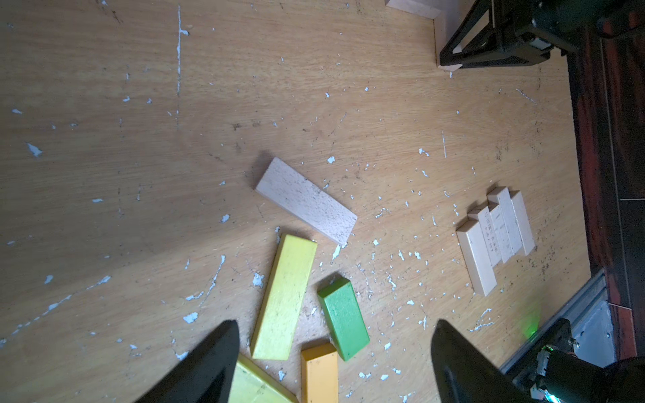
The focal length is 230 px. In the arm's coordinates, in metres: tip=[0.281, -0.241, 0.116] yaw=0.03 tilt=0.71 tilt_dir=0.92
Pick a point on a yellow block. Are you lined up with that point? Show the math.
Yellow block: at (285, 297)
Spot straight below the gripper: (274, 280)
Offset right in the picture ≈ 0.009 m
Offset up in the picture ≈ -0.013 m
Picture right, in the arm's axes = (cos(yaw), sin(yaw)) = (cos(0.03), sin(0.03)) = (1.000, 0.030)
Picture up, in the arm's axes = (-sin(yaw), cos(yaw)) = (-0.030, 1.000)
Move = offset right * picture right + offset up * picture up = 0.009 * (1.000, 0.030) + (-0.013) * (-0.030, 1.000) = (0.009, -0.013) m
New position = tip + move = (0.281, -0.241) + (0.009, -0.013) = (0.290, -0.254) m
Length of the move = sqrt(0.009^2 + (-0.013)^2) = 0.016 m
Lined up (within 0.02 m)? 0.016 < 0.02, so yes
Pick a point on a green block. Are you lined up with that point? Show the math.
Green block: at (343, 317)
Spot straight below the gripper: (274, 280)
Offset right in the picture ≈ 0.062 m
Offset up in the picture ≈ -0.037 m
Picture right, in the arm's axes = (cos(yaw), sin(yaw)) = (cos(0.03), sin(0.03)) = (1.000, 0.030)
Picture up, in the arm's axes = (-sin(yaw), cos(yaw)) = (-0.030, 1.000)
Move = offset right * picture right + offset up * picture up = 0.062 * (1.000, 0.030) + (-0.037) * (-0.030, 1.000) = (0.063, -0.035) m
New position = tip + move = (0.281, -0.241) + (0.063, -0.035) = (0.344, -0.276) m
Length of the move = sqrt(0.063^2 + (-0.035)^2) = 0.072 m
Lined up (within 0.02 m)? 0.072 >= 0.02, so no
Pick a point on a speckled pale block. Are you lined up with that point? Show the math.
Speckled pale block: at (307, 200)
Spot straight below the gripper: (274, 280)
Offset right in the picture ≈ 0.027 m
Offset up in the picture ≈ 0.059 m
Picture right, in the arm's axes = (cos(yaw), sin(yaw)) = (cos(0.03), sin(0.03)) = (1.000, 0.030)
Picture up, in the arm's axes = (-sin(yaw), cos(yaw)) = (-0.030, 1.000)
Move = offset right * picture right + offset up * picture up = 0.027 * (1.000, 0.030) + 0.059 * (-0.030, 1.000) = (0.025, 0.060) m
New position = tip + move = (0.281, -0.241) + (0.025, 0.060) = (0.306, -0.181) m
Length of the move = sqrt(0.025^2 + 0.060^2) = 0.065 m
Lined up (within 0.02 m)? 0.065 >= 0.02, so no
